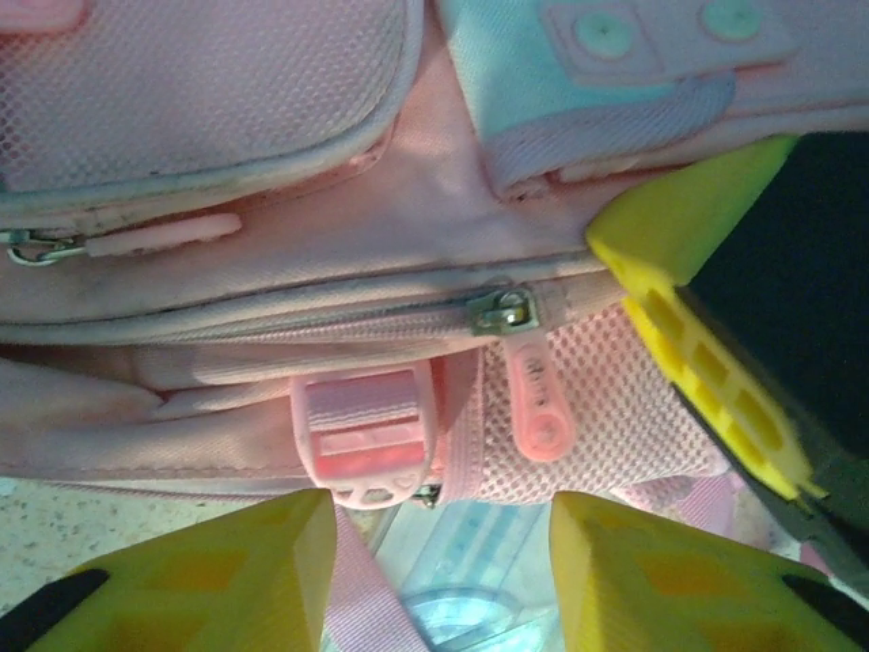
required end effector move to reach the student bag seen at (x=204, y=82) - 4.9 cm to the left / 6.8 cm up / 4.9 cm forward
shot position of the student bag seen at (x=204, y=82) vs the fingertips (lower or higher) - higher
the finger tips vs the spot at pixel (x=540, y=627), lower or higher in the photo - higher
